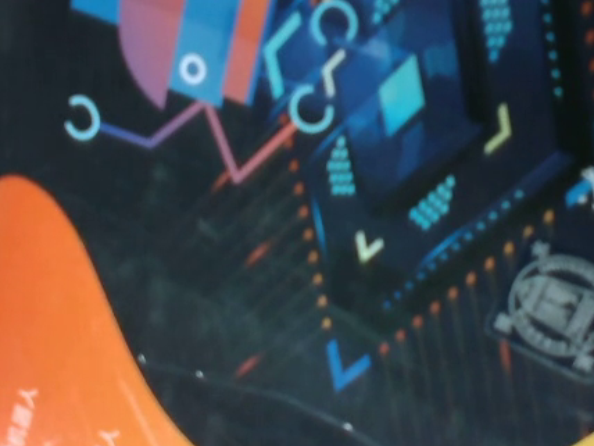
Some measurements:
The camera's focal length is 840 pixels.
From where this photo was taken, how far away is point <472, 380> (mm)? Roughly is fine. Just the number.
110
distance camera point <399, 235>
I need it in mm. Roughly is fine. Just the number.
108
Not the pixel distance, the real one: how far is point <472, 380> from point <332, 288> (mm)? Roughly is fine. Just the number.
22
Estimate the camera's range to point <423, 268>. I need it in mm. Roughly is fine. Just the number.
108
